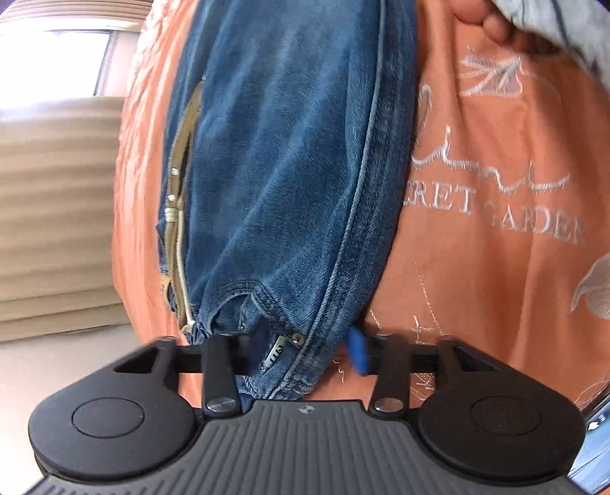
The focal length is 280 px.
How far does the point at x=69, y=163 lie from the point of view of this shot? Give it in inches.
45.7 inches.
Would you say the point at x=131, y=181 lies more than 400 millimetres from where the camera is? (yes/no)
Yes.
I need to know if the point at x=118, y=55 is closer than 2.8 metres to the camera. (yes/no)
Yes.
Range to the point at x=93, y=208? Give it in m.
1.348 metres.
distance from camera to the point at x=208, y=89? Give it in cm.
24.8 centimetres.
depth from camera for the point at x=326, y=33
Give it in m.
0.151 metres.
